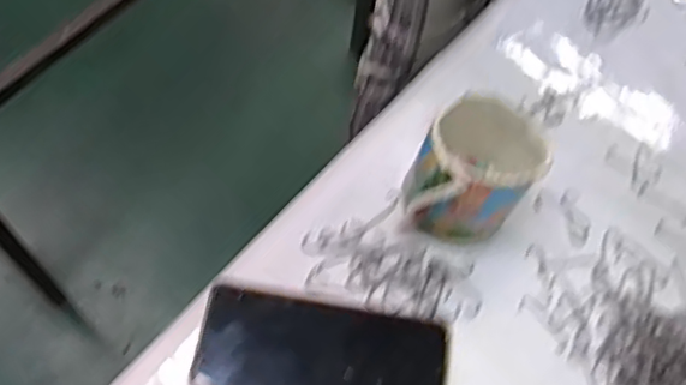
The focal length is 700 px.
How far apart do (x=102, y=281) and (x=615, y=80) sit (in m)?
1.042

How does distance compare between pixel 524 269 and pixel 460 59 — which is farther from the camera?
pixel 460 59

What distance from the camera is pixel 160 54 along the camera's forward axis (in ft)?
4.950

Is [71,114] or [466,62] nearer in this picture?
[466,62]

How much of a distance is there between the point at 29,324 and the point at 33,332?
20 millimetres

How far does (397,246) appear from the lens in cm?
52.3

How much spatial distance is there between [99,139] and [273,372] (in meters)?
1.118

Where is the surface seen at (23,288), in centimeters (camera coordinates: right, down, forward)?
(-62.2, 18.7, 132.7)

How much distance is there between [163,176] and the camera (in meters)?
1.444

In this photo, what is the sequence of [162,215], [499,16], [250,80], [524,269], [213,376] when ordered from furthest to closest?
[250,80] > [162,215] > [499,16] > [524,269] > [213,376]

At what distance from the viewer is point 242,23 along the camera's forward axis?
1.575 meters

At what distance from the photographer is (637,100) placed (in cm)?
60.5

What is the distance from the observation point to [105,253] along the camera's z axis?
1.360m

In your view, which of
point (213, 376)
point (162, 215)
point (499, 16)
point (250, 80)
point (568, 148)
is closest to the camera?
point (213, 376)

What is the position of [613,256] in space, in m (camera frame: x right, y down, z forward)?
(0.199, 0.047, 0.529)

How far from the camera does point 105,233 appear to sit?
137.7 centimetres

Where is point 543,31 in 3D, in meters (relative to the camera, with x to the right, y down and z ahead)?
(0.176, -0.141, 0.632)

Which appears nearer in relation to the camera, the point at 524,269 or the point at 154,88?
the point at 524,269

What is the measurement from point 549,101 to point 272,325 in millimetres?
299

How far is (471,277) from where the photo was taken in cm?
51.5

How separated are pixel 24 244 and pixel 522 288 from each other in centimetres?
113.9

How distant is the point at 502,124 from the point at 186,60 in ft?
3.761

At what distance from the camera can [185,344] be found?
47.7cm
